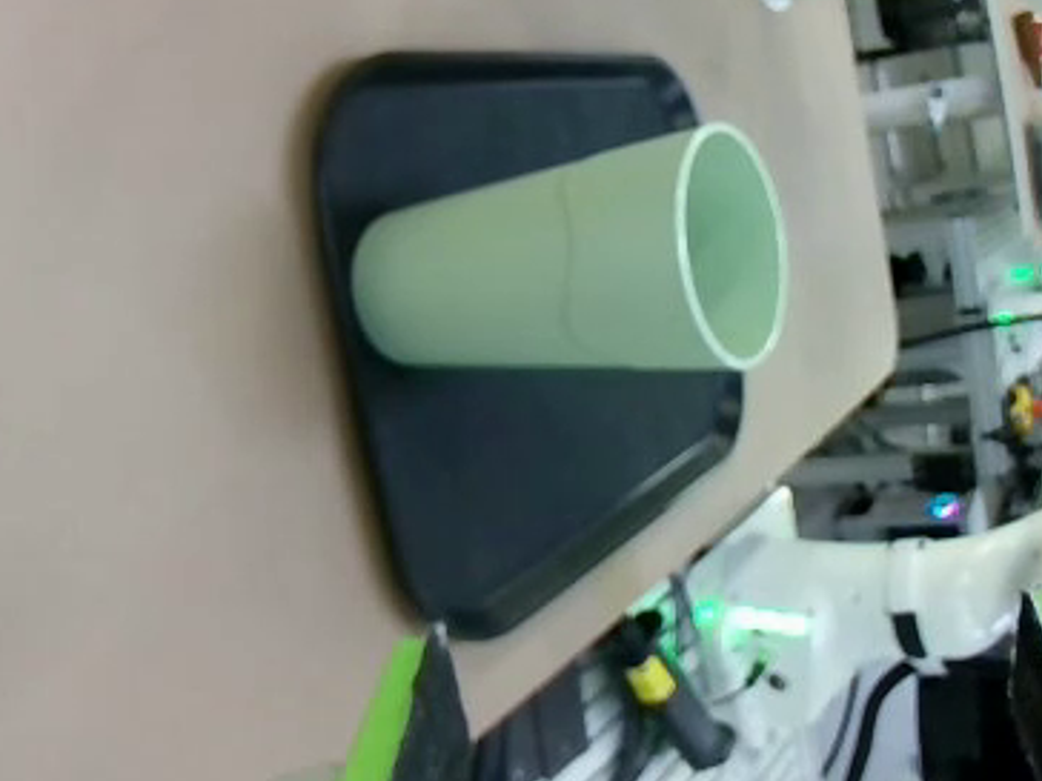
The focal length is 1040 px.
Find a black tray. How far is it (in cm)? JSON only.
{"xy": [516, 476], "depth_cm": 49.3}
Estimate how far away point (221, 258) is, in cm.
35.9
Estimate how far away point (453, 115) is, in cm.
48.3
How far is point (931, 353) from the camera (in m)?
2.13
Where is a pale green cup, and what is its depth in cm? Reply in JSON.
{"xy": [639, 256], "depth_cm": 33.2}
